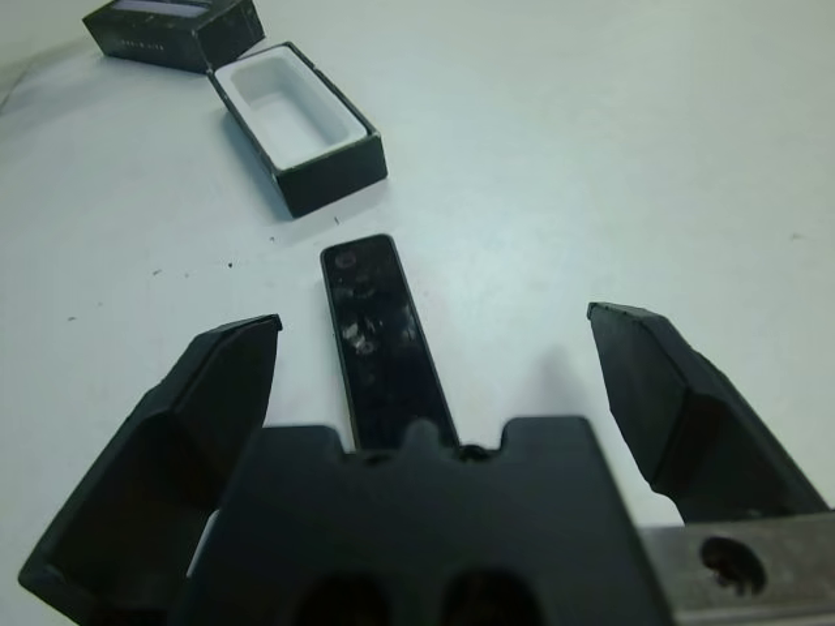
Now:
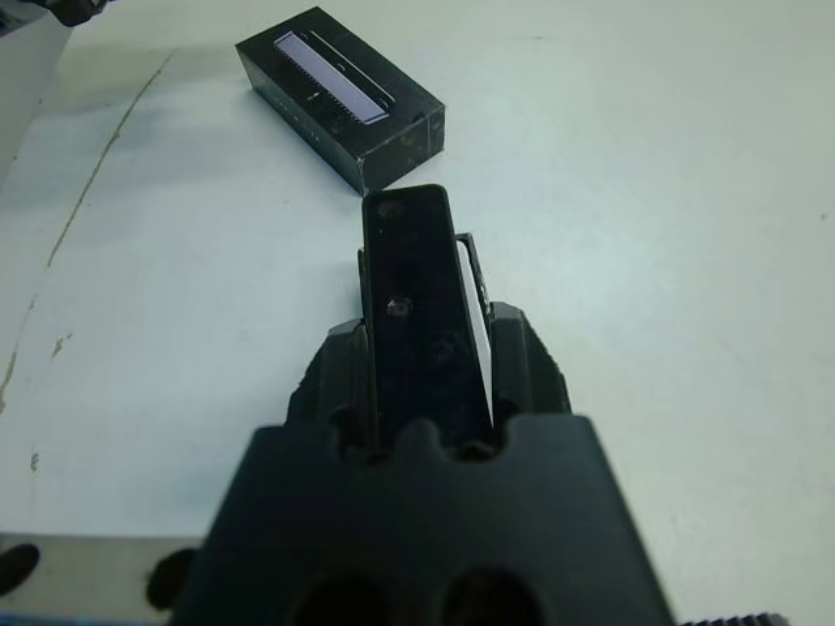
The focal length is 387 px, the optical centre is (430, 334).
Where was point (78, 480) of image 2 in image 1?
[17, 292]
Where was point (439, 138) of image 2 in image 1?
[257, 24]
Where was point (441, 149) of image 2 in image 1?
[263, 35]
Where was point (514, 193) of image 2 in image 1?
[327, 43]
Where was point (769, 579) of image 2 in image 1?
[574, 158]
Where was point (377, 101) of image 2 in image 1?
[199, 6]
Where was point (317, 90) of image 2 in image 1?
[151, 15]
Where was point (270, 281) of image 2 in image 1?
[149, 136]
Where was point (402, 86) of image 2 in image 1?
out of view
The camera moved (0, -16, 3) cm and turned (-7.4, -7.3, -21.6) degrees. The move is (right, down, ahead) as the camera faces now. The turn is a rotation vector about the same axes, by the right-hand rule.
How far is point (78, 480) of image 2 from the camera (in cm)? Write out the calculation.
Match in image 1: (17, 292)
Lens distortion: too large to triangulate
Estimated depth ≈ 14.9 cm
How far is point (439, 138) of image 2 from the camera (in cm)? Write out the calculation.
Match in image 1: (257, 24)
Lens distortion: small
Without the rotation = (257, 24) rotated by (7.4, 7.3, 21.6) degrees = (440, -95)
Shift in y = -95 - 138 = -233 px
Pixels from centre = -95 - 334 = -429 px
Depth = (focal length · move down - pixels from centre · move ahead) / shift = (387 · (-16) - (-429) · 3) / (-233) = (-6192 - (-1287)) / (-233) = -4905 / (-233) = 21.1 cm
